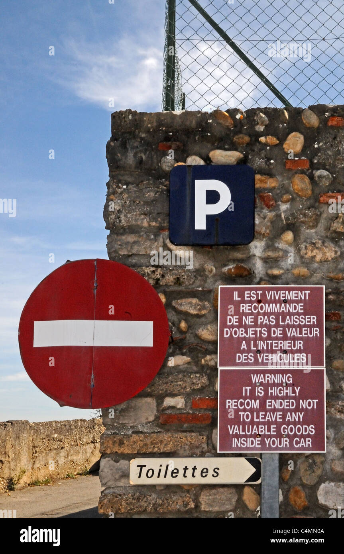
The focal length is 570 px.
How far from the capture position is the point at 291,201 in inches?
144

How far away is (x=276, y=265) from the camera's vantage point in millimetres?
3590

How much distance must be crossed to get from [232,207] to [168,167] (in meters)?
0.49

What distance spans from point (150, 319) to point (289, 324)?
856 millimetres

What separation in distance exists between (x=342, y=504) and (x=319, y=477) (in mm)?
212

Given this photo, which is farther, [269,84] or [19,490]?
[19,490]

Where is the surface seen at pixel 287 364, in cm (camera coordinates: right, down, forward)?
(71, 53, 347)

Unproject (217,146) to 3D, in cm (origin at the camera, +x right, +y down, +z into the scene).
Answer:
(30, -85, 369)

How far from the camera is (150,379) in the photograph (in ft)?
11.1

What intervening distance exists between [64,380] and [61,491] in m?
5.56

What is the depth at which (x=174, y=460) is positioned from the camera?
3.40 m

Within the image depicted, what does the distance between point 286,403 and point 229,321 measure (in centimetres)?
60

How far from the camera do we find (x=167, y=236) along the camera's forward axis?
3611 mm

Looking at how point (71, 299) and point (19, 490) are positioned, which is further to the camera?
point (19, 490)

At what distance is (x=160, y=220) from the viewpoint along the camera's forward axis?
3633mm

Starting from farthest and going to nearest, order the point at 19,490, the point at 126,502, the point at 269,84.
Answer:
the point at 19,490
the point at 269,84
the point at 126,502

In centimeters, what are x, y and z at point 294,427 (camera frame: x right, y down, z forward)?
(74, 91, 343)

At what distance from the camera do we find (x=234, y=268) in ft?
11.7

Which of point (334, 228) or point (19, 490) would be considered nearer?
point (334, 228)

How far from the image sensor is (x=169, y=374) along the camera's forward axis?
3506 mm

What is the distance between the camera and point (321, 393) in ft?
11.3

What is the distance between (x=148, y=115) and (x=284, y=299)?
4.87 ft

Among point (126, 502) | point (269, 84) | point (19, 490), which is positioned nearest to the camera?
point (126, 502)
